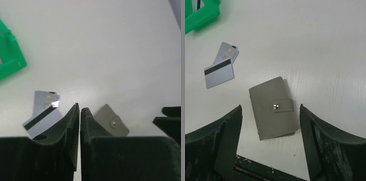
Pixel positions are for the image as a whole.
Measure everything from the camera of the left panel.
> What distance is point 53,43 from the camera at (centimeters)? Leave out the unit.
40.8
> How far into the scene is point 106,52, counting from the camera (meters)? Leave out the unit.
0.472
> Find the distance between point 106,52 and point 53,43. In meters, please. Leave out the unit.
0.168
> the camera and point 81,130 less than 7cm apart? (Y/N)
N
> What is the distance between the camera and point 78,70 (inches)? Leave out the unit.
16.4
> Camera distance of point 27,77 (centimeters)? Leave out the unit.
35.8
